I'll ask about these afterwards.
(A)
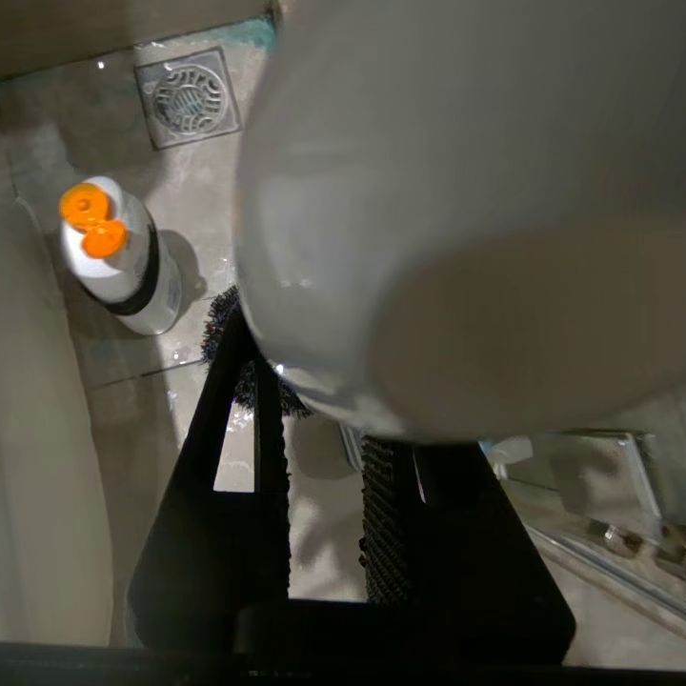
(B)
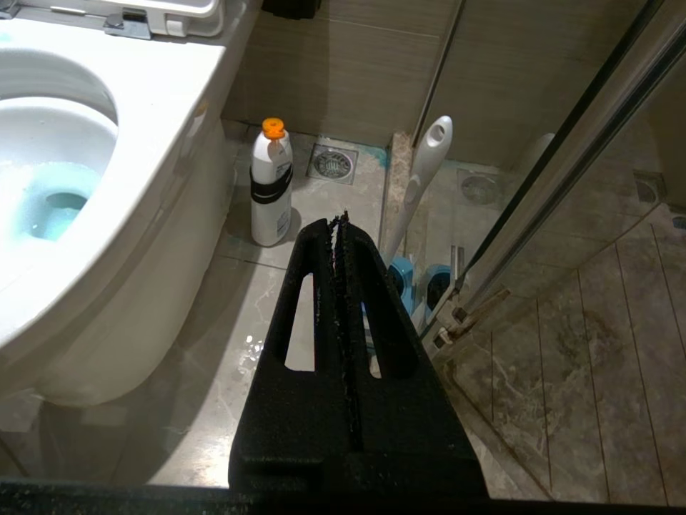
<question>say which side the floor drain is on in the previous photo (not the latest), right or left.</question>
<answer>left</answer>
